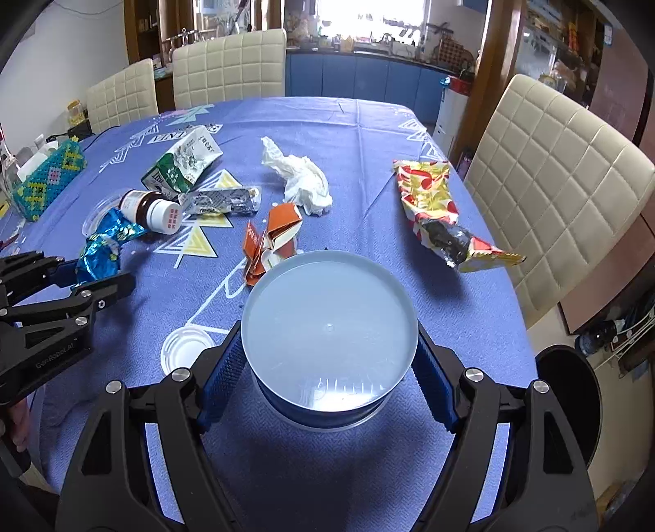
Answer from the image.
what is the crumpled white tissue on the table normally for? It's normally used for wiping hands, noses or small spills.
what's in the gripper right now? A round tub with a pale, flat lid is between the gripper's jaws.
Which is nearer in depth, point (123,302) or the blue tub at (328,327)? blue tub at (328,327)
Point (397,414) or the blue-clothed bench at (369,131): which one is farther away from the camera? blue-clothed bench at (369,131)
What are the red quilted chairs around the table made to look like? The quilted chairs are cream, not red, and look like padded leather.
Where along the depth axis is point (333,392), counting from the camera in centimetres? 8.1
